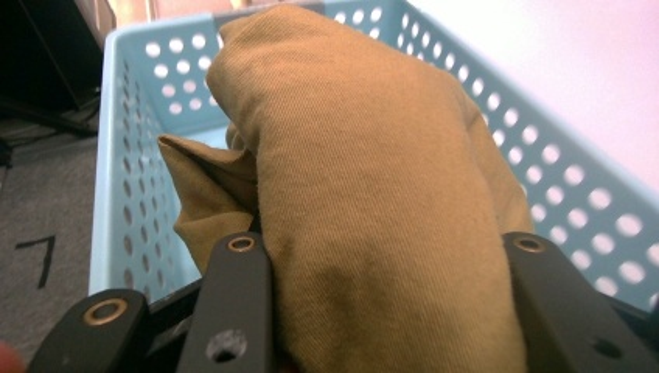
more distant: point x=516, y=28 or point x=266, y=319: point x=516, y=28
farther from viewpoint point x=268, y=292 vs point x=555, y=58: point x=555, y=58
point x=339, y=168 distance to camera: 70 mm
point x=535, y=156 observed depth: 185 mm
point x=263, y=165 distance to camera: 76 mm
line length point x=339, y=168 to point x=555, y=58: 406 mm
